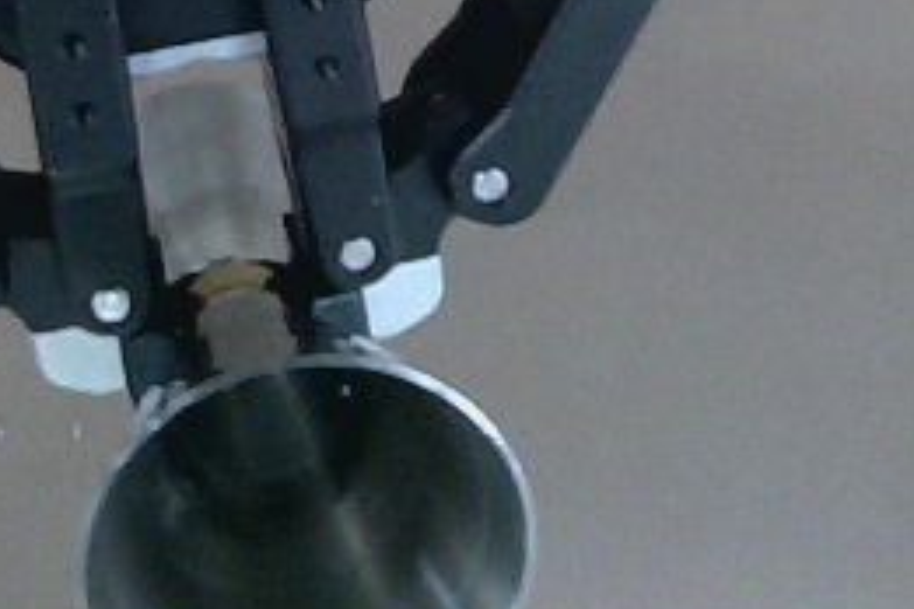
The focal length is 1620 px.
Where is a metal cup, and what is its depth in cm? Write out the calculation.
Position in the image: (309, 533)
Edges: (88, 602), (526, 489)
Span in the image = √((526 - 88)² + (602 - 489)²) = 452 px
Real span ≈ 5.6 cm
Distance from the camera = focal length · real span / span in the image = 1620 · 5.6 / 452 = 20.1 cm
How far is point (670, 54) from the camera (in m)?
0.397
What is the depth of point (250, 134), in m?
0.228
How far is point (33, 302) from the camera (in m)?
0.216
